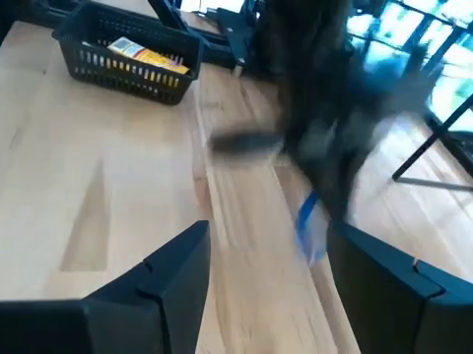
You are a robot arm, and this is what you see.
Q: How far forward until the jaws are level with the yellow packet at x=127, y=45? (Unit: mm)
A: 342 mm in the pointing direction.
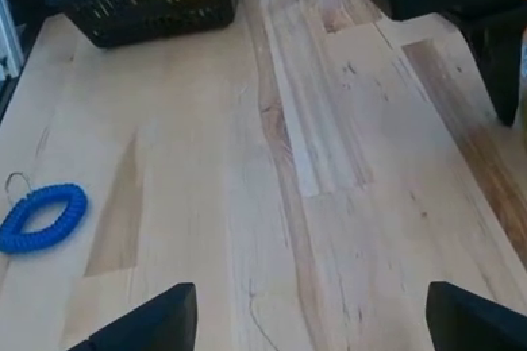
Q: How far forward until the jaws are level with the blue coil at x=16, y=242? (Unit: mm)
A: 138 mm in the pointing direction.
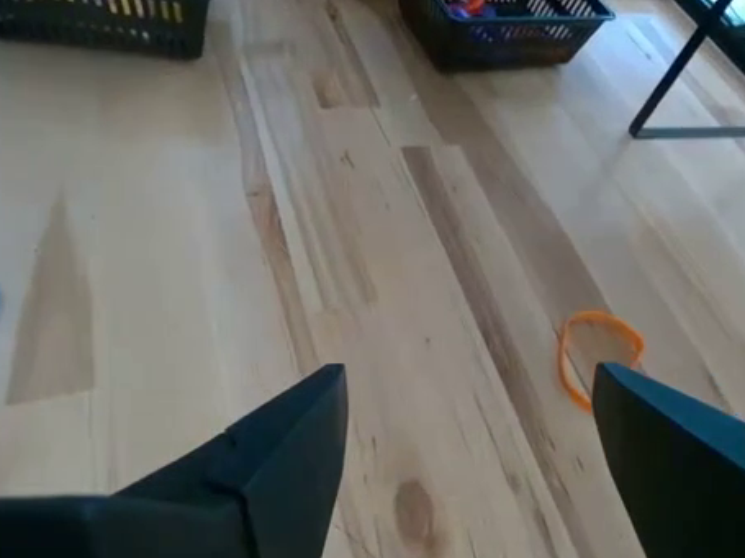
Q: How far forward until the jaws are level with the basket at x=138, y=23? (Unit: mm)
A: 257 mm in the pointing direction.
